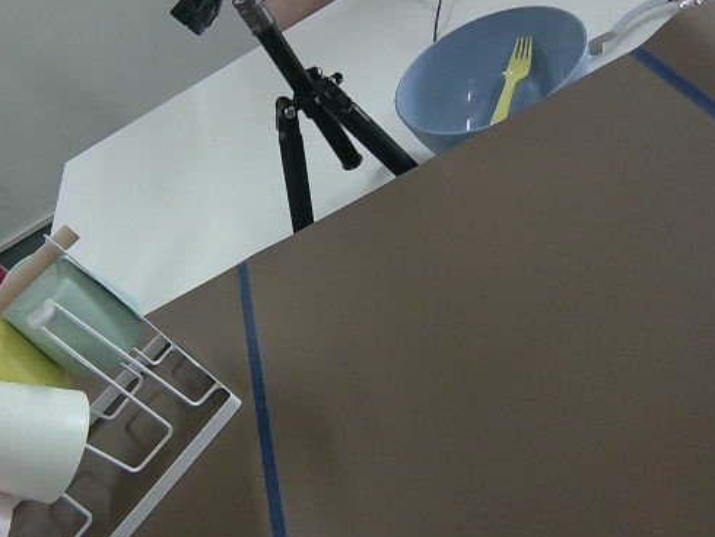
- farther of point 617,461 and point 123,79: Point 123,79
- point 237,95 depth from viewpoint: 111.5 cm
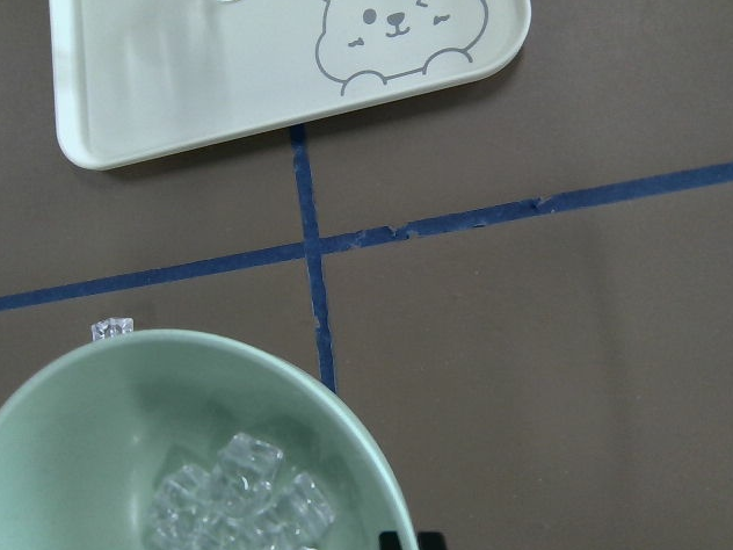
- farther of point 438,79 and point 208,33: Point 208,33
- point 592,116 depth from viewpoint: 28.9 cm
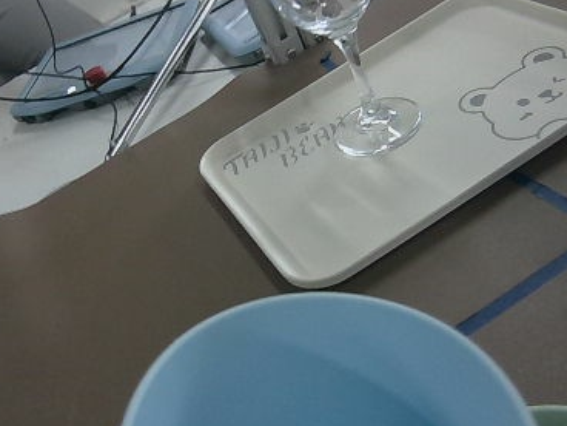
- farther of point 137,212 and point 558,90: Point 137,212
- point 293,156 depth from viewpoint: 57.5 cm
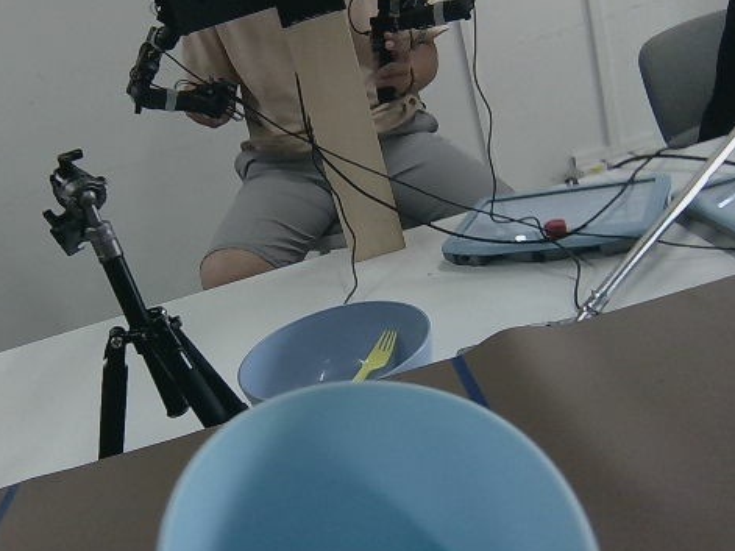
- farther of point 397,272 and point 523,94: Point 523,94
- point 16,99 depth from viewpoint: 222.2 cm
